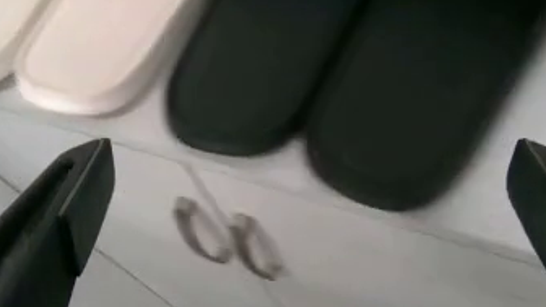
> Range to point (38, 38)?
Around 393 mm.
> What depth does the camera see point (390, 151) at?
Somewhere near 299 mm.
> Need depth of point (498, 7) from the camera.
Close to 316 mm.
> Tell me the distance from the viewpoint to point (421, 195).
The depth is 287 mm.
> Point (390, 151) is how far from point (498, 7)?
Around 110 mm, point to point.
